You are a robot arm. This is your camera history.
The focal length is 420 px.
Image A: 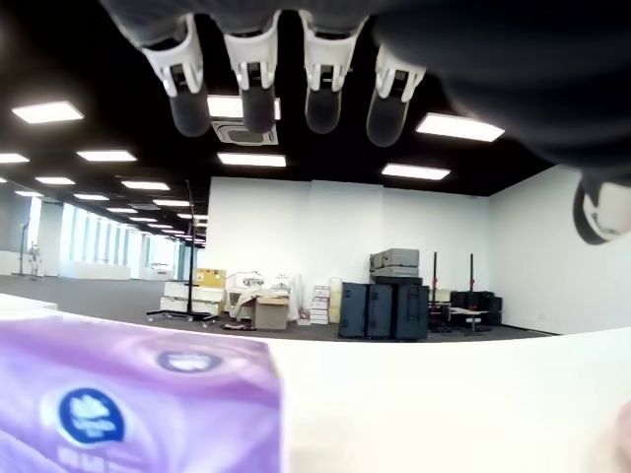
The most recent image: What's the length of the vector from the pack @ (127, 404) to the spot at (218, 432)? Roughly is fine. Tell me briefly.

roughly 3 cm

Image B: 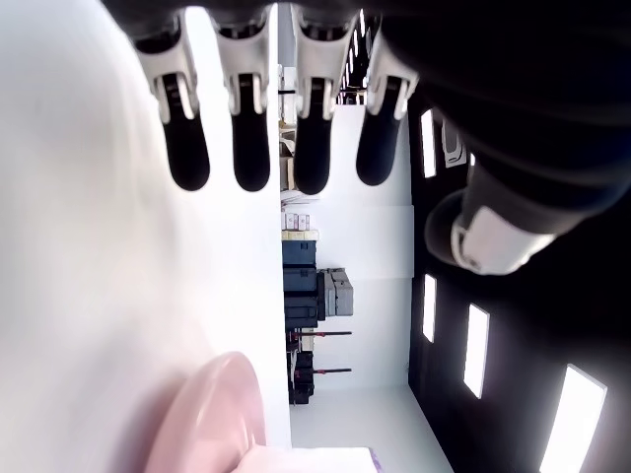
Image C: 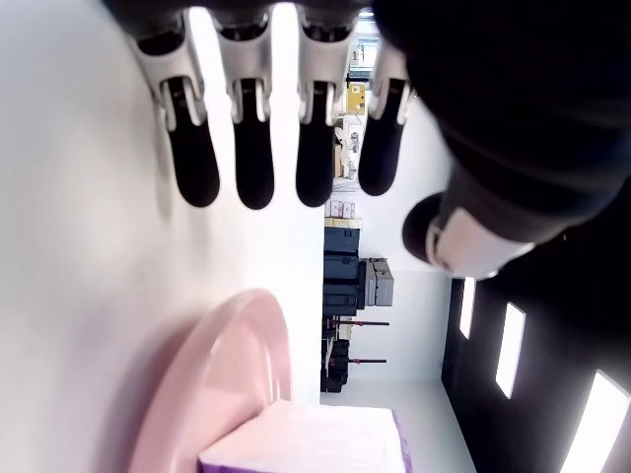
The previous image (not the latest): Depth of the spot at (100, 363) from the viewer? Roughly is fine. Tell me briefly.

The depth is 9 cm.

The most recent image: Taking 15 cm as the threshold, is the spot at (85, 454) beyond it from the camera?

No.

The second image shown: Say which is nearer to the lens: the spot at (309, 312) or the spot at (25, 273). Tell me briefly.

I'd say the spot at (25, 273).

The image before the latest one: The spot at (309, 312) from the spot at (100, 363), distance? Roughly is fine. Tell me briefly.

Approximately 414 cm.

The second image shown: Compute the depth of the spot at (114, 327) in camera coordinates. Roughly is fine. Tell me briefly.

The camera is 10 cm from the spot at (114, 327).

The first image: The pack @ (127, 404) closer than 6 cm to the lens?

No.

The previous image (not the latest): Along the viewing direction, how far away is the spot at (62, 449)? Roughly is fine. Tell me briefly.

6 cm from the camera.

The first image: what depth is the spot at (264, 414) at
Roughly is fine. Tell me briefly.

The depth is 11 cm.

